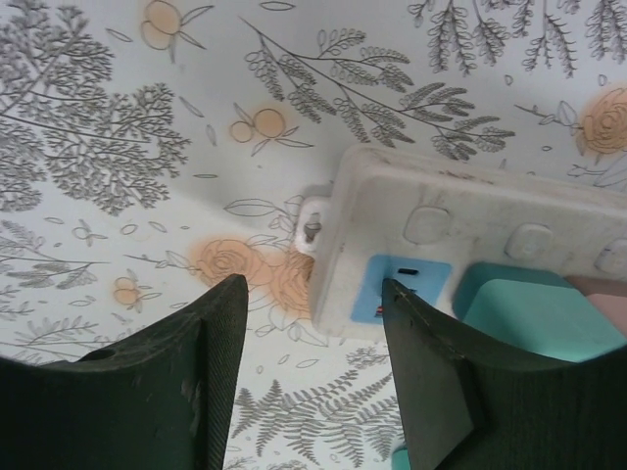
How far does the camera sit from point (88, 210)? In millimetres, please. Approx. 157 millimetres.
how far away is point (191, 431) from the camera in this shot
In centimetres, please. Approx. 8.4 centimetres.
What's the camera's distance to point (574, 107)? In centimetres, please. Approx. 15.1 centimetres.
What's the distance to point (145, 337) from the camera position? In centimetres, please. Approx. 8.6 centimetres.
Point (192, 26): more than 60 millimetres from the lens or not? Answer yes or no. Yes.
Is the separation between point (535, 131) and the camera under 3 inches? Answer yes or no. No.
